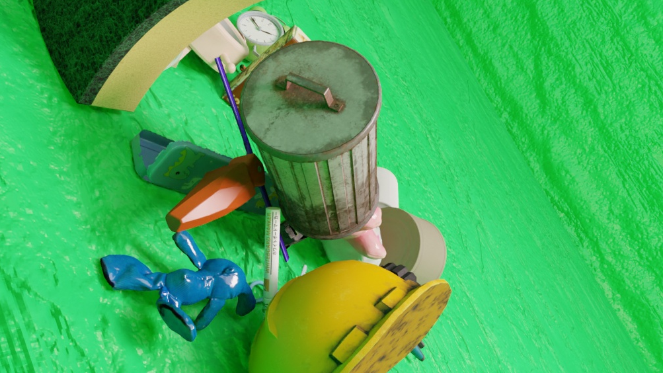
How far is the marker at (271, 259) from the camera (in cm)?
66.9
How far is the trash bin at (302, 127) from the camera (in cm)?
63.0
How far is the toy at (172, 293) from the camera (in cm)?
59.7
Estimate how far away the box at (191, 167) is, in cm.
72.3
